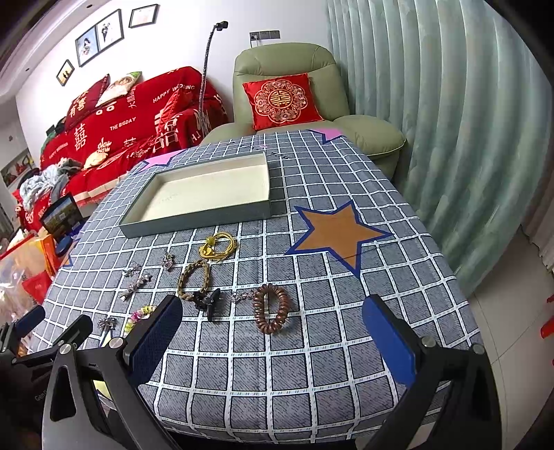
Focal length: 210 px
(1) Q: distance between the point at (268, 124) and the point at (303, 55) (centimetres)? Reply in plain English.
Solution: Best guess: 65.3 cm.
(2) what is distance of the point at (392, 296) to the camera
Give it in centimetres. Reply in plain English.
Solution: 21.8 cm, roughly.
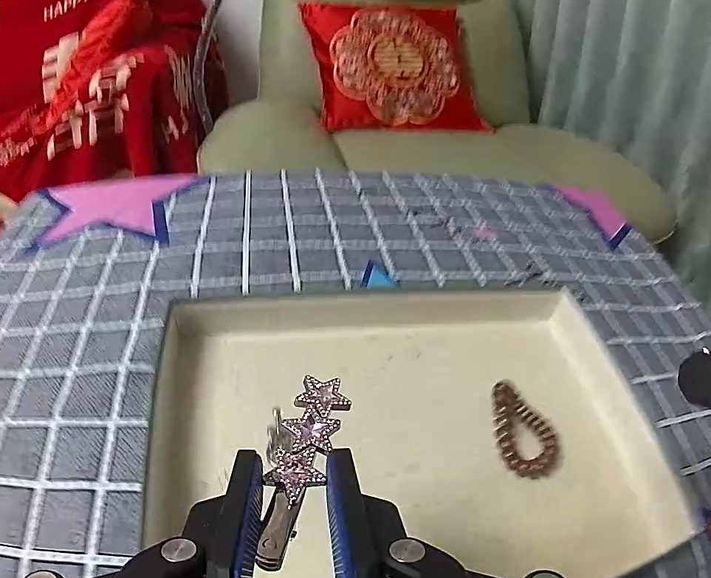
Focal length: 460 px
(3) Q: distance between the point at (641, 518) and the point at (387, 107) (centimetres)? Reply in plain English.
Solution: Best guess: 94.7 cm.
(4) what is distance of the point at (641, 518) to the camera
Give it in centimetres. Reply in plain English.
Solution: 21.6 cm, roughly.
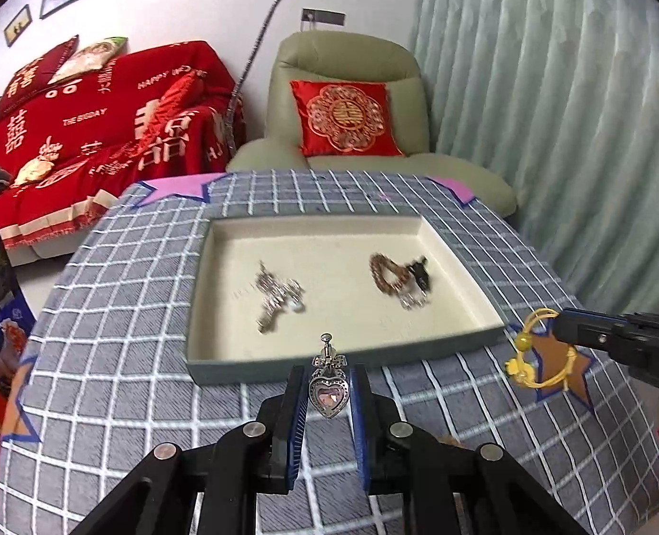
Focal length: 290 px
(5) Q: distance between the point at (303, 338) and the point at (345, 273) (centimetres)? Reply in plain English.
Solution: Best guess: 10.3 cm.
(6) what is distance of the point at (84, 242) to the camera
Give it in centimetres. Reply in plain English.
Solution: 33.4 cm, roughly.
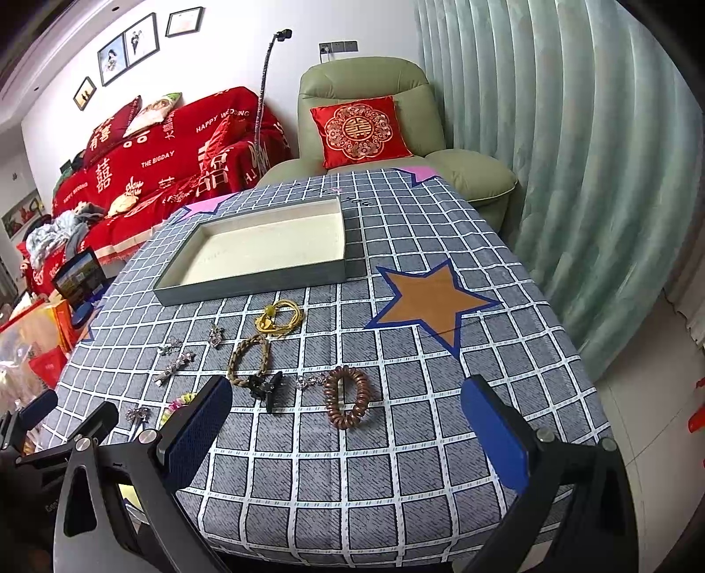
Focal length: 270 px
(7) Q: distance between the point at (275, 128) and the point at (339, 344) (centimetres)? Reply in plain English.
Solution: Best guess: 167.4 cm.
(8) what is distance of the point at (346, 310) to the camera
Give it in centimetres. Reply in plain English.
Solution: 30.8 cm, roughly.
